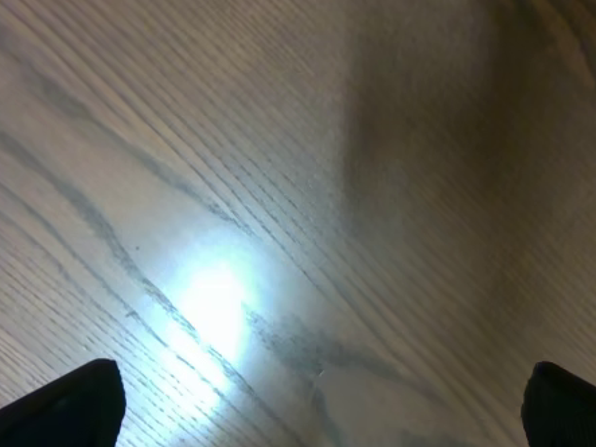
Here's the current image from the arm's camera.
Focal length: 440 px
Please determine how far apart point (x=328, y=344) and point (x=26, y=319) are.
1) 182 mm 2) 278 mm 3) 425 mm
1) 182 mm
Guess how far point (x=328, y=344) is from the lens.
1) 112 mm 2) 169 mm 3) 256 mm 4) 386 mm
3) 256 mm
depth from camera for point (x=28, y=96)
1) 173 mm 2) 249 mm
2) 249 mm
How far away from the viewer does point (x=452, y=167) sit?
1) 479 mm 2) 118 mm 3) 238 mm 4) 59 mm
3) 238 mm
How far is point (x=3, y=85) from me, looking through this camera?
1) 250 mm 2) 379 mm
1) 250 mm
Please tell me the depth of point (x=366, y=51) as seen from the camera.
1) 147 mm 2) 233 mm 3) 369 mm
2) 233 mm
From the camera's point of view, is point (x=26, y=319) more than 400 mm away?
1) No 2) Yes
1) No
